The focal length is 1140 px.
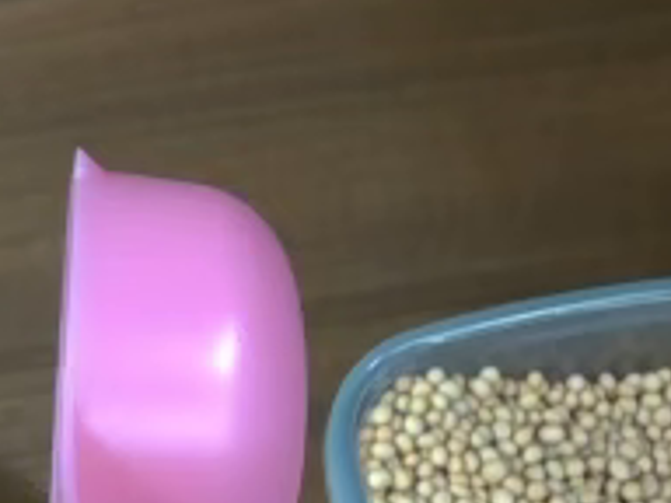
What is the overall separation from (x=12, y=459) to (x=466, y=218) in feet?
0.70

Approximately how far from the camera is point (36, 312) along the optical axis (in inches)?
18.53

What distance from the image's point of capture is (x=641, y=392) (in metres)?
0.41

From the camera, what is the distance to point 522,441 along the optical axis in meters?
0.38

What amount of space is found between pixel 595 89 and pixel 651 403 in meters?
0.18

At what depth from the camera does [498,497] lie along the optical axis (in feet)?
1.19

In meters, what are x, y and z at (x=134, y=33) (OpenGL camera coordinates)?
(-0.102, 0.110, -0.569)

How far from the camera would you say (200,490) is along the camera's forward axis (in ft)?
0.33

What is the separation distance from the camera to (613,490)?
38.0 centimetres

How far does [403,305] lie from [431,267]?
2.2 cm

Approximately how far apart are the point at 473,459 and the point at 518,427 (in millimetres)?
22

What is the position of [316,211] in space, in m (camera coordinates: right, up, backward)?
(-0.010, 0.017, -0.502)

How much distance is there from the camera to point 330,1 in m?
0.58

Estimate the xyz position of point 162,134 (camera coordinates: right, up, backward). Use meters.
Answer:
(-0.082, 0.055, -0.529)

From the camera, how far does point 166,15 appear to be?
57.5 centimetres

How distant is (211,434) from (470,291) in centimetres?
38.0

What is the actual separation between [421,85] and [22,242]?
197 millimetres

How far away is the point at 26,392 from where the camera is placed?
447 mm
